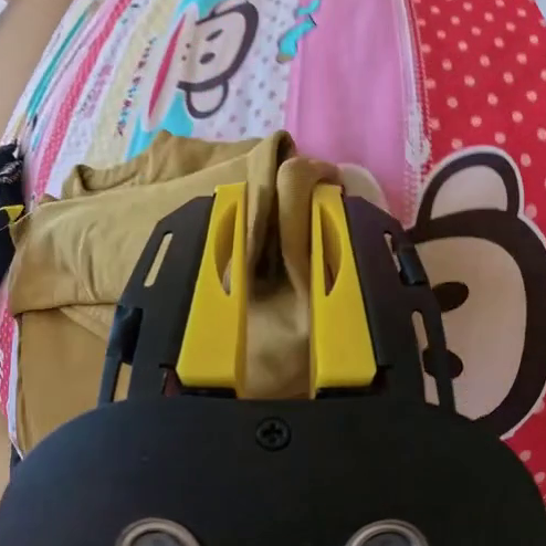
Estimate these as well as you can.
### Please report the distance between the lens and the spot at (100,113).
48.7 cm

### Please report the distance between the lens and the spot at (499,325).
17.6 cm

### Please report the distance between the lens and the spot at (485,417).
17.2 cm

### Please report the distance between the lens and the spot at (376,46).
23.1 cm

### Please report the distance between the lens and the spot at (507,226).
17.5 cm

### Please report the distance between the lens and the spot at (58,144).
57.3 cm

